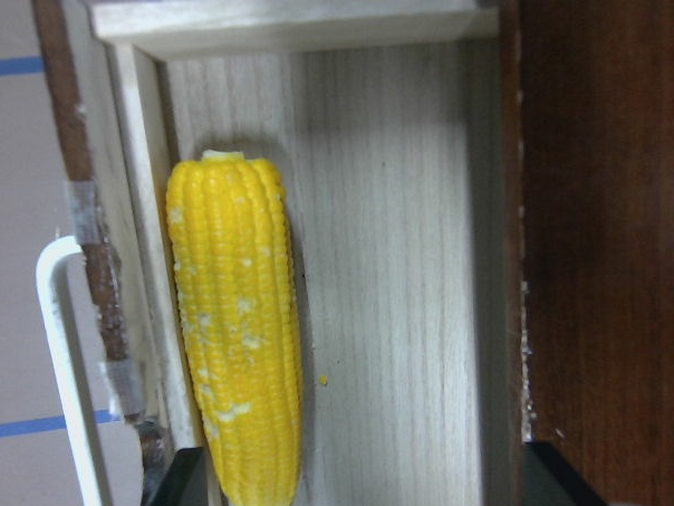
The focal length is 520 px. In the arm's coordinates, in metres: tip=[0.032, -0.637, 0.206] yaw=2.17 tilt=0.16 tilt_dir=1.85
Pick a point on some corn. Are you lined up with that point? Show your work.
Corn: pixel (229, 231)
Going straight down, the gripper lands at: (312, 345)
Offset right in the picture ≈ -0.038 m
Offset up in the picture ≈ 0.066 m
Picture right, in the arm's axes = (cos(yaw), sin(yaw)) = (cos(2.17), sin(2.17)) = (-0.564, 0.826)
Picture up, in the arm's axes = (-sin(yaw), cos(yaw)) = (-0.826, -0.564)
Move = offset right * picture right + offset up * picture up = -0.038 * (-0.564, 0.826) + 0.066 * (-0.826, -0.564) = (-0.033, -0.069) m
New position = tip + move = (0.032, -0.637) + (-0.033, -0.069) = (-0.001, -0.706) m
Distance to move = sqrt((-0.033)^2 + (-0.069)^2) = 0.076 m
Lined up (within 0.02 m)? 0.076 >= 0.02, so no
